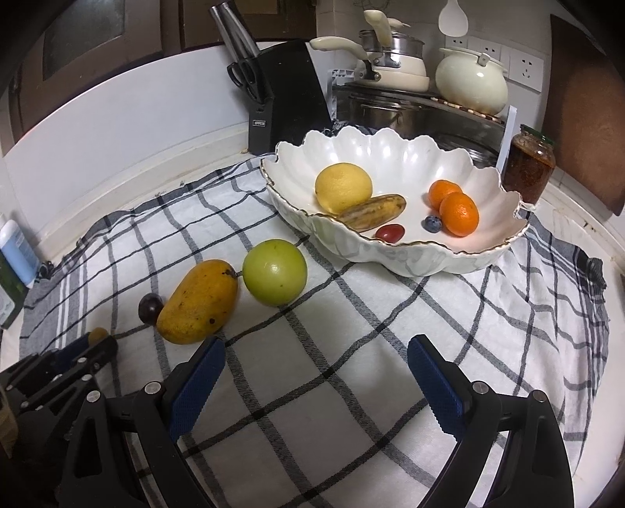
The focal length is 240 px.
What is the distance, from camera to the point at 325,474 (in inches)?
3.98

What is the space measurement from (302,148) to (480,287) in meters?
0.264

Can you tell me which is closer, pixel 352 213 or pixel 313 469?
pixel 313 469

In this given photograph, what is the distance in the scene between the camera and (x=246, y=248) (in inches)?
9.26

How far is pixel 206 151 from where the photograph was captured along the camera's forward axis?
39.9 cm

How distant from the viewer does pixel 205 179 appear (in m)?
0.345

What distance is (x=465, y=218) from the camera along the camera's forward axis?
205 mm

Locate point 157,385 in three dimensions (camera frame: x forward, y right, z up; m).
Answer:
(0.064, -0.055, -0.041)

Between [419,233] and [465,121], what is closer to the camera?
[419,233]

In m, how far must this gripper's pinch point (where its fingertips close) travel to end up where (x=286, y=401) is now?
0.052

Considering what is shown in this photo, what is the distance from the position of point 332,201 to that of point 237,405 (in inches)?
7.69

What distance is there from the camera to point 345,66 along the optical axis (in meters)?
0.427

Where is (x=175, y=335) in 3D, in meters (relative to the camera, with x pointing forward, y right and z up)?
(0.143, -0.098, -0.047)

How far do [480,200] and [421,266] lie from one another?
180mm

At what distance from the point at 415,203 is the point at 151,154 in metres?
0.458

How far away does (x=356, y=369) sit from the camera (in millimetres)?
149

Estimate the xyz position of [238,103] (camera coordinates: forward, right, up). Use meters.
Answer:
(0.391, -0.159, 0.339)

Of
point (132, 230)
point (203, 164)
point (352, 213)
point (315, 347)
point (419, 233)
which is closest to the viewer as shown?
point (315, 347)

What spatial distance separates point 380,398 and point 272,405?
68mm

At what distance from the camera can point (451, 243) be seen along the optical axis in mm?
222

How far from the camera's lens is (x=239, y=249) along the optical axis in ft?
0.773

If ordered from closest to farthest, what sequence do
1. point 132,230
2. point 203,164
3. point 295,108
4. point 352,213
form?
point 352,213, point 132,230, point 295,108, point 203,164

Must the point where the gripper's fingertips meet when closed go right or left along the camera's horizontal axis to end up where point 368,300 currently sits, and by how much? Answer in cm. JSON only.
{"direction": "right", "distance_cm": 4.1}

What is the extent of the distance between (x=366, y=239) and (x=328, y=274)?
0.069 meters

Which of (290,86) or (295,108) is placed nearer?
(290,86)

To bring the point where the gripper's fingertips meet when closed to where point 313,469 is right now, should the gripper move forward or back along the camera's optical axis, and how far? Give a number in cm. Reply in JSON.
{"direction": "back", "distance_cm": 2.5}

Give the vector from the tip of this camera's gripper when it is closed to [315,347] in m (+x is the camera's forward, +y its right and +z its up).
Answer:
(0.033, -0.001, -0.018)
